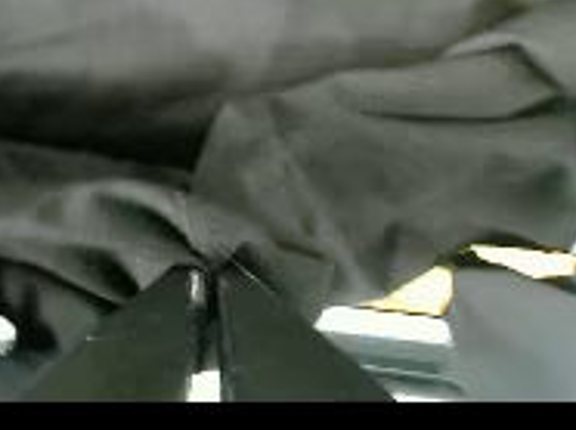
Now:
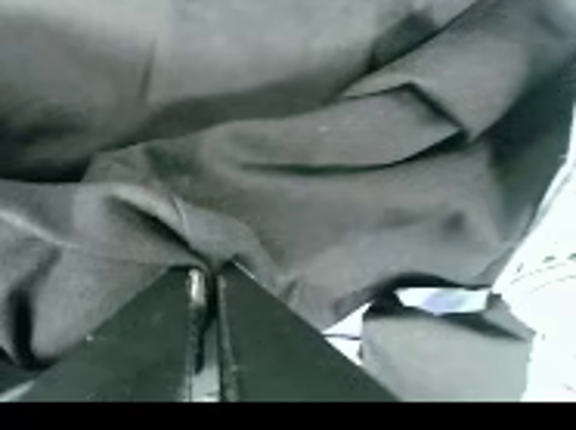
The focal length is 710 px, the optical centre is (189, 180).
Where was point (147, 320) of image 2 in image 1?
on the gripper
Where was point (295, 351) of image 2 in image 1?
on the gripper
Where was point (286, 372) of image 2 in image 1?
on the gripper
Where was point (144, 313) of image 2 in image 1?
on the gripper
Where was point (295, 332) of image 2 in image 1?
on the gripper
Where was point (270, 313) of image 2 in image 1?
on the gripper
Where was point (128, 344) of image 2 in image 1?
on the gripper
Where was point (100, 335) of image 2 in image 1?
on the gripper
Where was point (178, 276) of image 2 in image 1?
on the gripper
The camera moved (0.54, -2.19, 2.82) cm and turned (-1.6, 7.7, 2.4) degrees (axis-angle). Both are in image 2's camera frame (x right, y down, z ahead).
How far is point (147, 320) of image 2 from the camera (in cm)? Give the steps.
In image 1: it moves with the camera, so can't triangulate
Estimated depth ≈ 12.6 cm
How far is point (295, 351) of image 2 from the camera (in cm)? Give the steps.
In image 1: it moves with the camera, so can't triangulate
Estimated depth ≈ 11.5 cm
